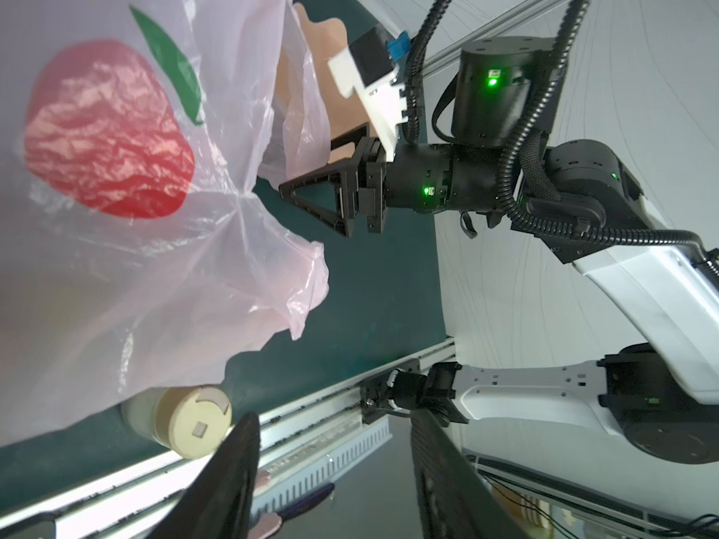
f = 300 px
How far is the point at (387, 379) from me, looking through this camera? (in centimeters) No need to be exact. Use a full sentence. The camera is separated from the point at (387, 379) by 56 cm.
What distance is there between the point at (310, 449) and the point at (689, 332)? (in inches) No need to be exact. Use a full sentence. Measured in 3D, the distance from the point at (310, 449) to the point at (689, 332) is 16 in.
